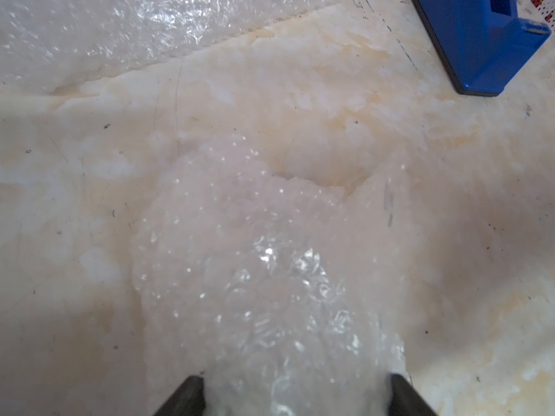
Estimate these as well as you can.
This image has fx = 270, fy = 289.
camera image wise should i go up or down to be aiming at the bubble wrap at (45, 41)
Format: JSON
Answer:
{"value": "up"}
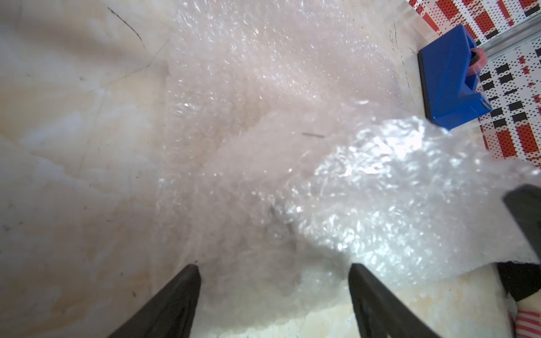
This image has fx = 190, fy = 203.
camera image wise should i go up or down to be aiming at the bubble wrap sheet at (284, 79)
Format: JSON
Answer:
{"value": "up"}
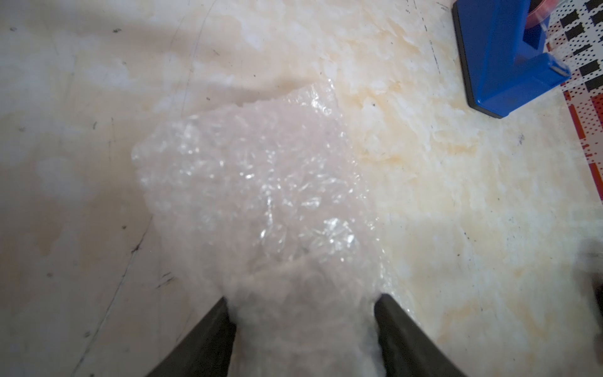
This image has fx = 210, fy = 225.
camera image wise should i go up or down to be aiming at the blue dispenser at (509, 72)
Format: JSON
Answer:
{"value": "up"}
